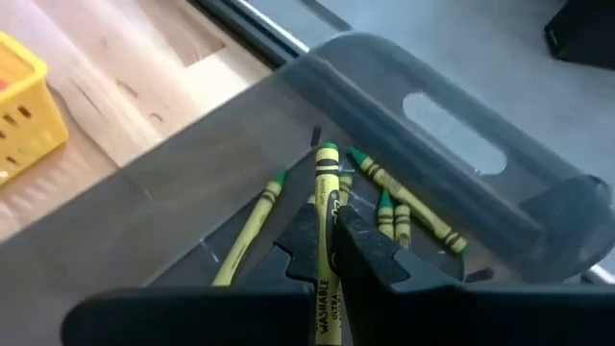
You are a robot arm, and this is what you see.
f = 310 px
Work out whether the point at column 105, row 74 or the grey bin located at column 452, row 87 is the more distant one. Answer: The point at column 105, row 74.
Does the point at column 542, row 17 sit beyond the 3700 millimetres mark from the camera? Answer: No.
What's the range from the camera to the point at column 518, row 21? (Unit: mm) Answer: Approx. 1898 millimetres.
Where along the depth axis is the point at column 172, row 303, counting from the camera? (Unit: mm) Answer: Approx. 33 millimetres.
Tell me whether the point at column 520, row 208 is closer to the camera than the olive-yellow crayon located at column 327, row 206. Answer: No.
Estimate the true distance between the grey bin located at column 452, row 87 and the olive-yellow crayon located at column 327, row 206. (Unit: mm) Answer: Approx. 92 millimetres.
